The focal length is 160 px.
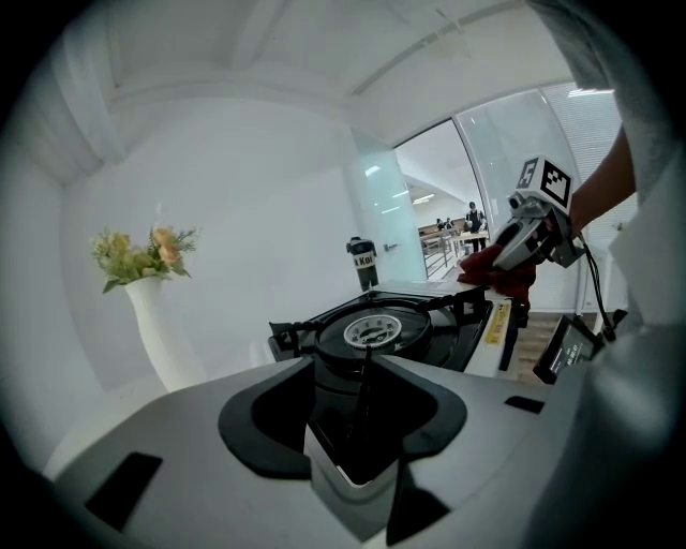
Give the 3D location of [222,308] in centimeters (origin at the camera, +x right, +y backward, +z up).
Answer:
(-68.3, -79.2, -17.8)

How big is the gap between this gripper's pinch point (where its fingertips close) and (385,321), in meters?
0.097

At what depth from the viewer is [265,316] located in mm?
934

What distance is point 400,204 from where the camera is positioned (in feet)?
5.830

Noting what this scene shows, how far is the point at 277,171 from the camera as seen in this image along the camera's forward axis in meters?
0.973

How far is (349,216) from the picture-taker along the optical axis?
134.0 cm

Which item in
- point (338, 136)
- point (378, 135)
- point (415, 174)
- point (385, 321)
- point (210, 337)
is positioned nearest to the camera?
point (385, 321)

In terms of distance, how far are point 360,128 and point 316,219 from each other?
1.342m

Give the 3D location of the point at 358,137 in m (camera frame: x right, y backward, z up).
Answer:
(0.169, -1.418, 1.489)

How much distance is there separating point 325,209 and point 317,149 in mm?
557

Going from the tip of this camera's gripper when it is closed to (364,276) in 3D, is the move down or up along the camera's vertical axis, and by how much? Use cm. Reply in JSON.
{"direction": "up", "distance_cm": 5.6}

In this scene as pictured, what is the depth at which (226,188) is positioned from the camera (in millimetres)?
793

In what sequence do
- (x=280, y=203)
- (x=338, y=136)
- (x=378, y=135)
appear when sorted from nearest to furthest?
1. (x=280, y=203)
2. (x=338, y=136)
3. (x=378, y=135)

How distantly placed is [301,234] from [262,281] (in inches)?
16.39

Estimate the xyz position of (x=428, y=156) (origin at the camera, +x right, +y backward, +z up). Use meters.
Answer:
(1.131, -1.709, 1.604)

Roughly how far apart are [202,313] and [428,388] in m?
1.061

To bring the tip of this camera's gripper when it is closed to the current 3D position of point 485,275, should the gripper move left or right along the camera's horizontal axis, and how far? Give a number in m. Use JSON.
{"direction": "right", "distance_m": 0.205}

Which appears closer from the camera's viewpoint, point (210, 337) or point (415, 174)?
point (210, 337)

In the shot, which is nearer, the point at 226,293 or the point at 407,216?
the point at 226,293

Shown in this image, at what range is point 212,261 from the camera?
76.6cm

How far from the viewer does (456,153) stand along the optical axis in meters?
1.522

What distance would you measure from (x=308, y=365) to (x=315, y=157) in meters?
1.487

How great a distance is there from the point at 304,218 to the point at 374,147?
4.358 feet

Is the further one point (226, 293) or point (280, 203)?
point (280, 203)

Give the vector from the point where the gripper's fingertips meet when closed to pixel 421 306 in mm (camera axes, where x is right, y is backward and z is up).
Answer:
(85, -69, 19)

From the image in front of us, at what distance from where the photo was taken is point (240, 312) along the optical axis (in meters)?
0.850

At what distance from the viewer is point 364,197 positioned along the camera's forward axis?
144.9cm
